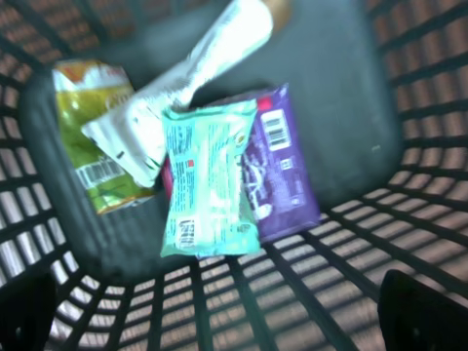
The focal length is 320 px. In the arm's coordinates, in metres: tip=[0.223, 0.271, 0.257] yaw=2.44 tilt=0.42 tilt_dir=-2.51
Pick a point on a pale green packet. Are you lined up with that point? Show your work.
Pale green packet: at (212, 229)
Where the gripper would land: (189, 206)
Offset right in the image ≈ 0.018 m
Offset up in the image ≈ -0.019 m
Image right, in the arm's axes = (cos(yaw), sin(yaw)) = (cos(2.44), sin(2.44)) = (-0.764, 0.645)
Image up, in the arm's axes = (-sin(yaw), cos(yaw)) = (-0.645, -0.764)
Move = offset right × image right + offset up × image up = 0.018 × (-0.764, 0.645) + (-0.019) × (-0.645, -0.764) = (-0.001, 0.026) m
New position = tip + move = (0.223, 0.271) + (-0.001, 0.026) = (0.222, 0.297) m
Distance to move = √((-0.001)² + 0.026²) = 0.026 m
Lined up (within 0.02 m)? 0.026 ≥ 0.02, so no
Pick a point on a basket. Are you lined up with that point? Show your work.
Basket: at (400, 68)
Where the gripper would land: (189, 206)
Offset right in the image ≈ 0.199 m
Offset up in the image ≈ 0.126 m
Image right, in the arm's axes = (cos(yaw), sin(yaw)) = (cos(2.44), sin(2.44)) = (-0.764, 0.645)
Image up, in the arm's axes = (-sin(yaw), cos(yaw)) = (-0.645, -0.764)
Move = offset right × image right + offset up × image up = 0.199 × (-0.764, 0.645) + 0.126 × (-0.645, -0.764) = (-0.233, 0.032) m
New position = tip + move = (0.223, 0.271) + (-0.233, 0.032) = (-0.010, 0.303) m
Distance to move = √((-0.233)² + 0.032²) = 0.235 m
Lined up (within 0.02 m)? 0.235 ≥ 0.02, so no
